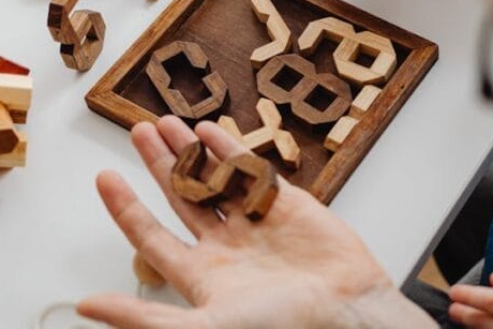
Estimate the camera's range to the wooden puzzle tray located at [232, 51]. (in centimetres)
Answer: That's 86.6 cm.
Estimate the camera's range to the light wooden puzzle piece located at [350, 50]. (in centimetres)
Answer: That's 85.7 cm.
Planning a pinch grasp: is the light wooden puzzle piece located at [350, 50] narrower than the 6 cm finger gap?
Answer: Yes.
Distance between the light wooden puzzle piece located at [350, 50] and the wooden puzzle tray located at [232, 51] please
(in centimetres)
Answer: approx 7.8 cm
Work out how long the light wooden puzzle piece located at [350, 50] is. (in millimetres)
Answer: About 63 mm, I think.
